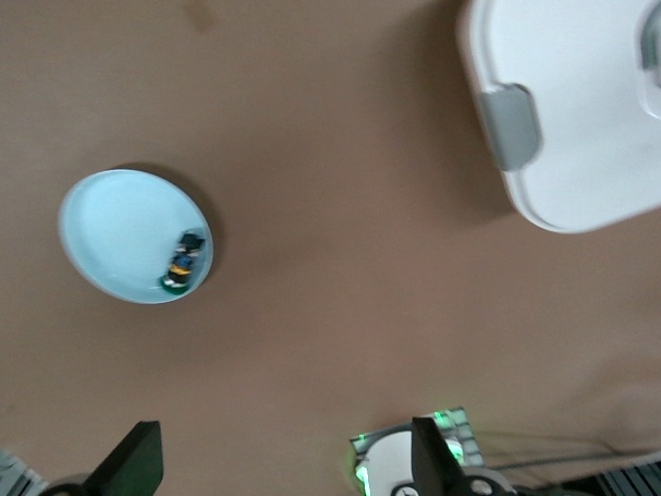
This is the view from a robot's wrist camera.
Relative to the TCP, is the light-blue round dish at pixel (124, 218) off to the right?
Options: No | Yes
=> No
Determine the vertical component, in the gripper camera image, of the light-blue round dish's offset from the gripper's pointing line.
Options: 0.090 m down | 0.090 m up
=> 0.090 m up
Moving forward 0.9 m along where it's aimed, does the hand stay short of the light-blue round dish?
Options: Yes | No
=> No
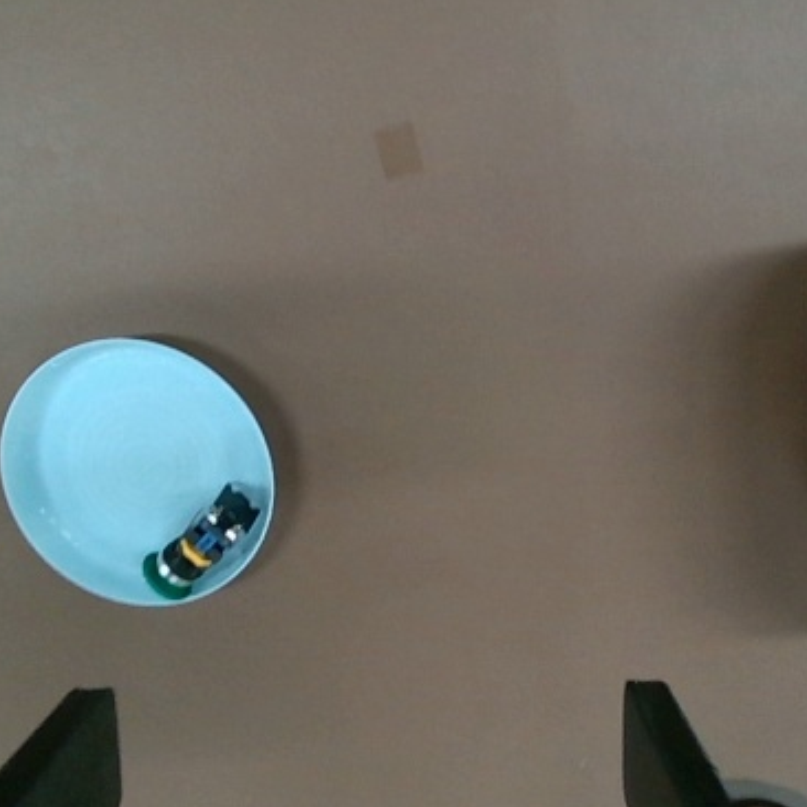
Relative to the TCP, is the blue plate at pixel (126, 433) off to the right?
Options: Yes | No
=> No
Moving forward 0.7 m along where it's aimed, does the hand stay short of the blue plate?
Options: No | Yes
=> No
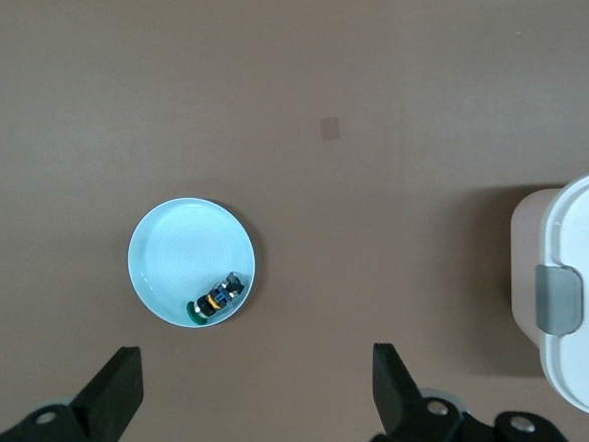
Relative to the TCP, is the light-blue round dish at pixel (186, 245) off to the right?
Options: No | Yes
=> No
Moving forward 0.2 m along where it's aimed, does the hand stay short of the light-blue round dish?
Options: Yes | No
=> Yes
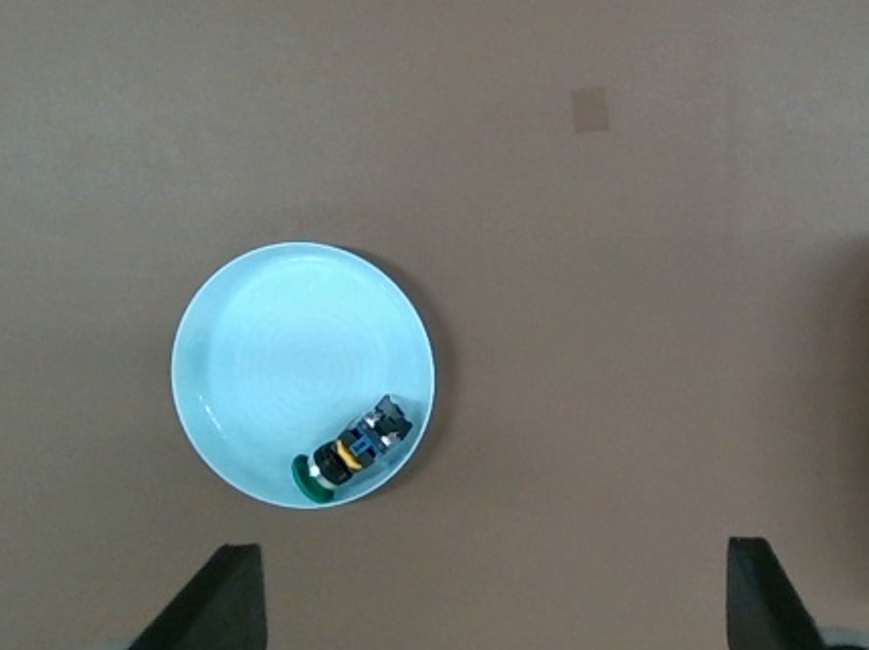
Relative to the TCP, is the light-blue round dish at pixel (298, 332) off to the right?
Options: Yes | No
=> No
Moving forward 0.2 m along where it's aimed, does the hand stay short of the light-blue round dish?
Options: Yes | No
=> Yes
